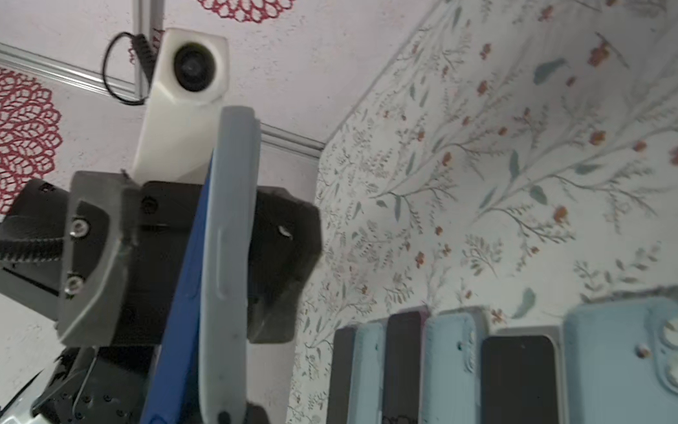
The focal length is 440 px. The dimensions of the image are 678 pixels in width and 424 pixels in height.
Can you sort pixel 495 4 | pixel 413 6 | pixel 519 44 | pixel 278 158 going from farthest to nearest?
pixel 278 158 > pixel 413 6 > pixel 495 4 > pixel 519 44

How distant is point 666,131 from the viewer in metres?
0.30

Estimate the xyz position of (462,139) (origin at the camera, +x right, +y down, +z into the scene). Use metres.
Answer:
(0.119, -0.072, 0.489)

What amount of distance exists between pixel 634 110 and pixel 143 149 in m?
0.30

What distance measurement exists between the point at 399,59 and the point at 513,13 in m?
0.24

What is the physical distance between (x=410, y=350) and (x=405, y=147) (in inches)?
9.82

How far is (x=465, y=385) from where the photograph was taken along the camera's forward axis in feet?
1.31

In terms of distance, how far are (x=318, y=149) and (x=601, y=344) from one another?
2.517ft

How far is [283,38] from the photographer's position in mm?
740

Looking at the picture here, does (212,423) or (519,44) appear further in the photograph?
(519,44)

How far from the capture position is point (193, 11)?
694 mm

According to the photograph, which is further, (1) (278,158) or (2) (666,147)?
(1) (278,158)

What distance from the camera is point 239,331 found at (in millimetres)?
93

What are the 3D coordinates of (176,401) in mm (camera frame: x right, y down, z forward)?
(-33, 36, 85)

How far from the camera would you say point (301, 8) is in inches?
26.93

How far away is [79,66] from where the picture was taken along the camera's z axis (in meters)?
0.82

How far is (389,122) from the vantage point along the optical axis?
0.67m

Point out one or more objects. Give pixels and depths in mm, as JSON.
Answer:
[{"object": "pale blue case", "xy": [229, 243], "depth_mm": 104}]
